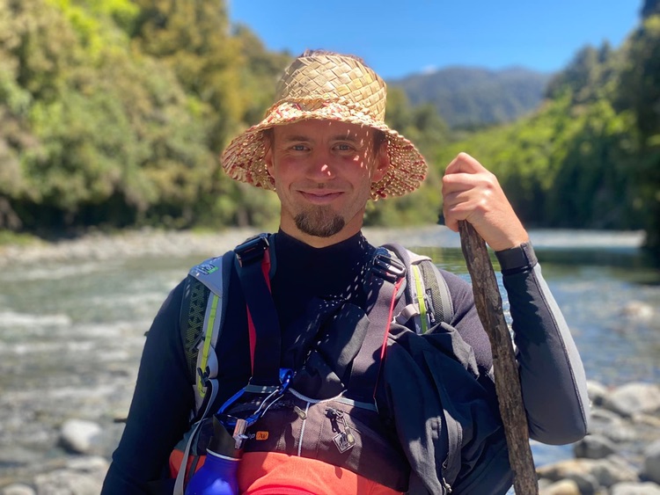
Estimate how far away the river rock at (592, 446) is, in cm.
491.0
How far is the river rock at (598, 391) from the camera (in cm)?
625.4
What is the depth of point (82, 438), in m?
5.168
